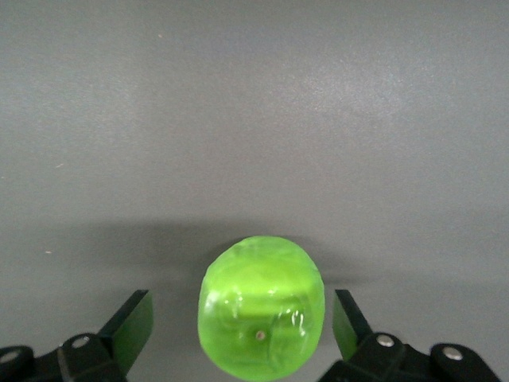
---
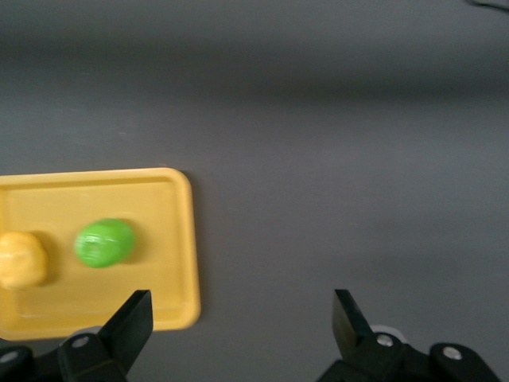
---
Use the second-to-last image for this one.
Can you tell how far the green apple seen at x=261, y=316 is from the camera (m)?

0.145

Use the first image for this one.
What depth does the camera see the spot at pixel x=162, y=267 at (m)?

0.219

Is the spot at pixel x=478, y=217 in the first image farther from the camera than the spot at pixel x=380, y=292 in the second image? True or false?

false

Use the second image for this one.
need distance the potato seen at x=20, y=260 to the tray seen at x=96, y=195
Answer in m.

0.137

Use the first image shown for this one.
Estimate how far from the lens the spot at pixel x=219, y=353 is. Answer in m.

0.148

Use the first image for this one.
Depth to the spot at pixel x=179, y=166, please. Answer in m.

0.212

